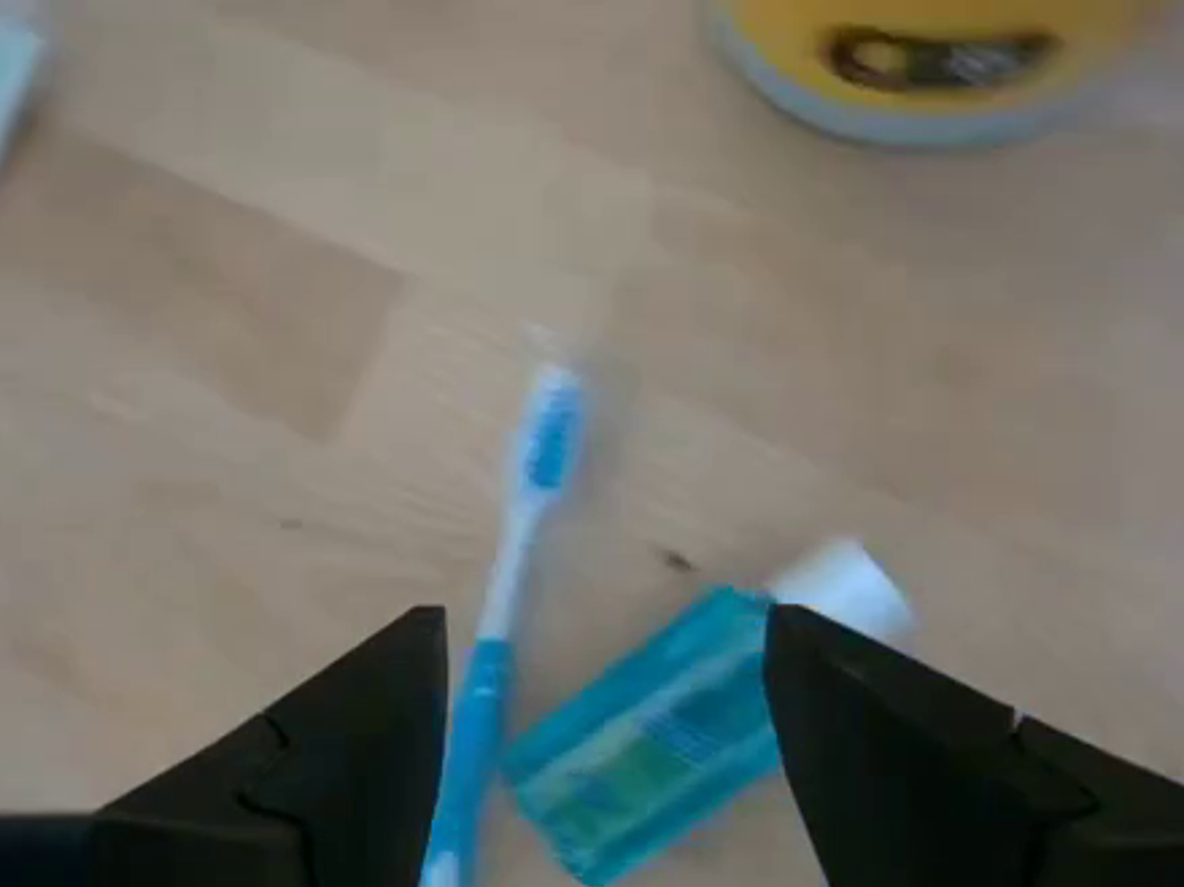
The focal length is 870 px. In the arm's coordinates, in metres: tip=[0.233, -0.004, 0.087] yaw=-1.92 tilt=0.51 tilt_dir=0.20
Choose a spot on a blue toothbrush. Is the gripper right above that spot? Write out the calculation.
Blue toothbrush: pixel (505, 607)
Spot straight below the gripper: (683, 598)
Error right in the picture ≈ -0.041 m
Error up in the picture ≈ -0.003 m
Picture right, in the arm's axes = (cos(yaw), sin(yaw)) = (cos(-1.92), sin(-1.92)) = (-0.342, -0.940)
Picture up, in the arm's axes = (-sin(yaw), cos(yaw)) = (0.940, -0.342)
Move = error right × picture right + error up × picture up = -0.041 × (-0.342, -0.940) + (-0.003) × (0.940, -0.342) = (0.011, 0.040) m
Target = tip + move = (0.233, -0.004) + (0.011, 0.040) = (0.244, 0.036) m
Distance to move = √(0.011² + 0.040²) = 0.041 m
Lined up (within 0.02 m)? 0.041 ≥ 0.02, so no
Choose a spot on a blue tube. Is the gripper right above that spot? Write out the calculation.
Blue tube: pixel (667, 734)
Spot straight below the gripper: (683, 598)
Error right in the picture ≈ -0.002 m
Error up in the picture ≈ -0.029 m
Picture right, in the arm's axes = (cos(yaw), sin(yaw)) = (cos(-1.92), sin(-1.92)) = (-0.342, -0.940)
Picture up, in the arm's axes = (-sin(yaw), cos(yaw)) = (0.940, -0.342)
Move = error right × picture right + error up × picture up = -0.002 × (-0.342, -0.940) + (-0.029) × (0.940, -0.342) = (-0.027, 0.012) m
Target = tip + move = (0.233, -0.004) + (-0.027, 0.012) = (0.206, 0.008) m
Distance to move = √((-0.027)² + 0.012²) = 0.030 m
Lined up (within 0.02 m)? 0.030 ≥ 0.02, so no
